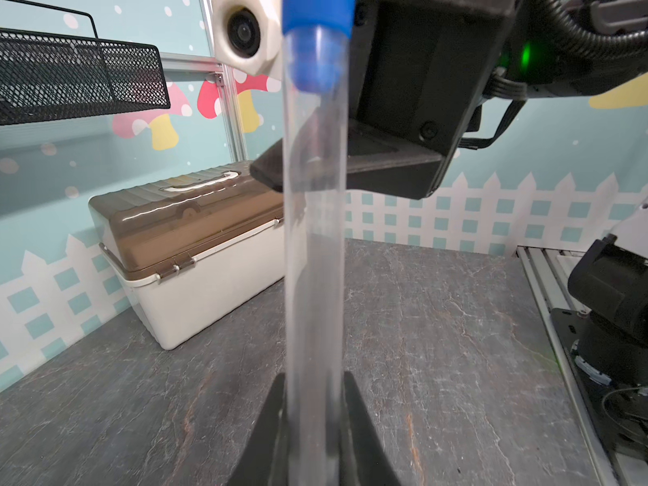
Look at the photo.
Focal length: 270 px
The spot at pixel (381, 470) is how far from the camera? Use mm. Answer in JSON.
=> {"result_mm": 61}
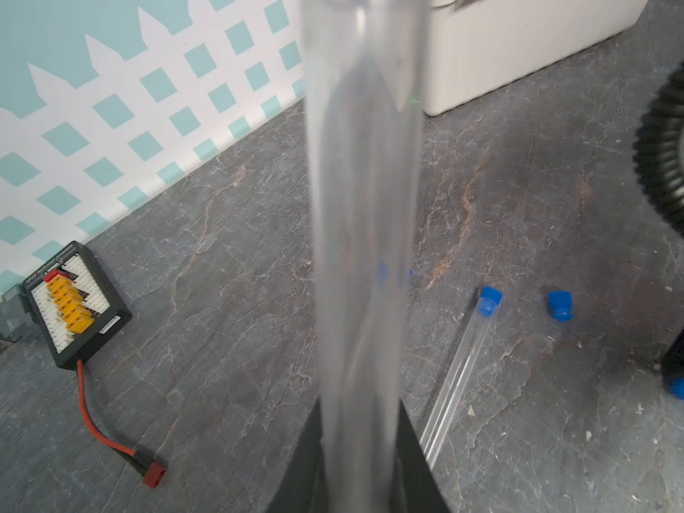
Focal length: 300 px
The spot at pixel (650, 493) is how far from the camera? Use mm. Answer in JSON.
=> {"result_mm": 180}
